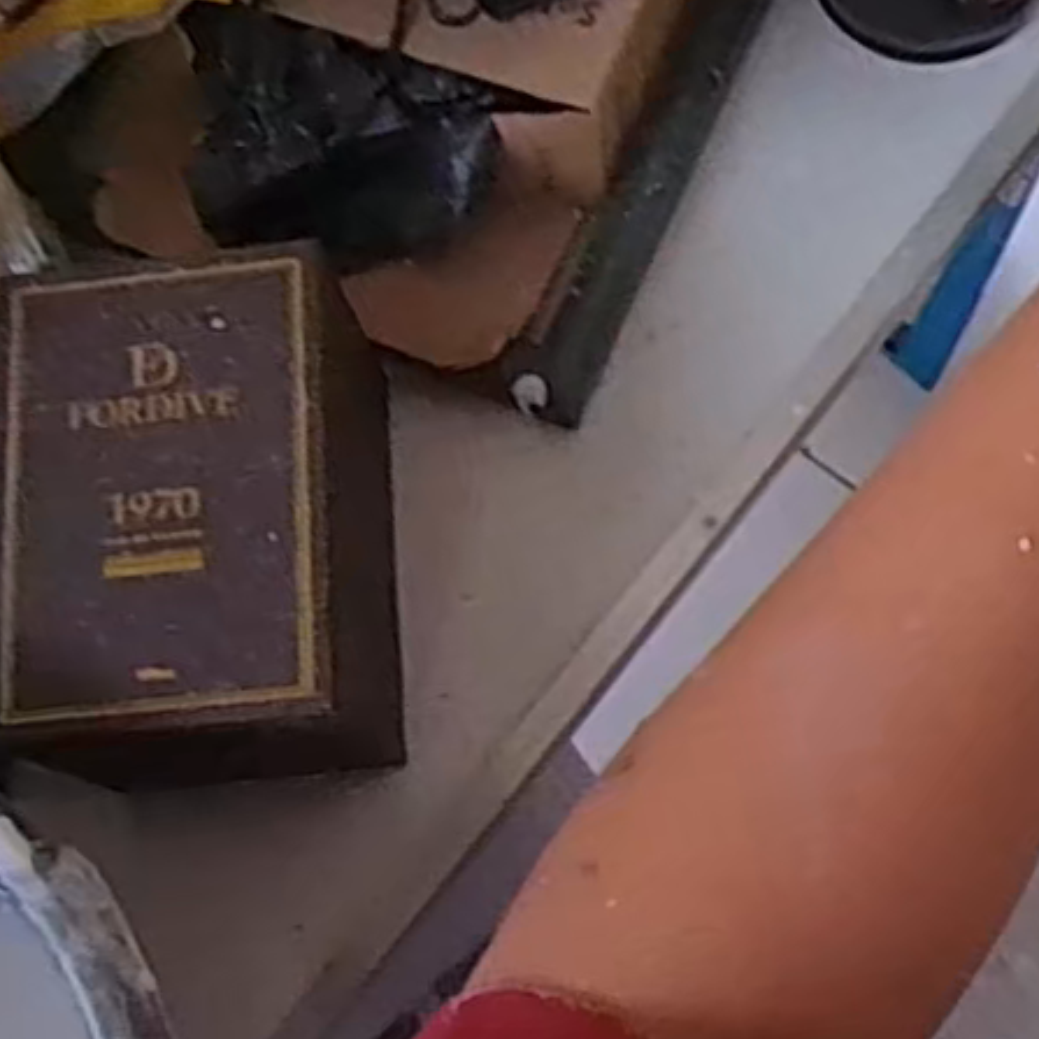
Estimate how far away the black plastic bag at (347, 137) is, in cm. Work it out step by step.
Opposite edges: (202, 6), (552, 114)
True size ≈ 10.6 cm
Apparent size = √((552 - 202)² + (114 - 6)²) = 366 px
Focal length ≈ 1400 px
Depth = focal length × true size / apparent size = 1400 × 10.6 / 366 = 40.5 cm
